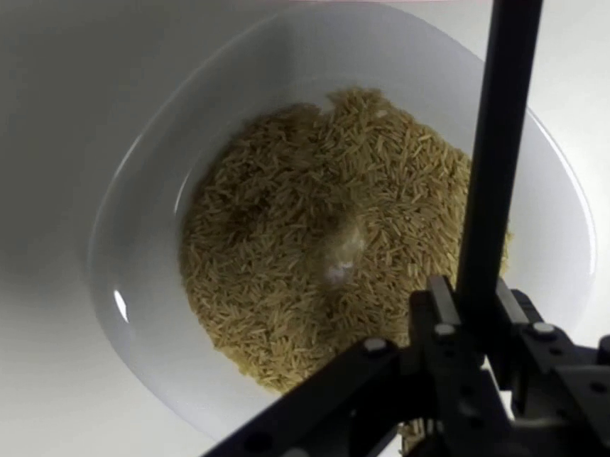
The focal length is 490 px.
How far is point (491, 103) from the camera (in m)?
0.128
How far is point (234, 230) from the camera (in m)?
0.232
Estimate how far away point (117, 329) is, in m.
0.225
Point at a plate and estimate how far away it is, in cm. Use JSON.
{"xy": [139, 213], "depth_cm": 21.4}
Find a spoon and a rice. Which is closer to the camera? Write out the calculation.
Spoon: pixel (503, 134), depth ≈ 13.0 cm
Rice: pixel (265, 284), depth ≈ 23.6 cm
Depths: 13.0 < 23.6
Closer to the camera: spoon
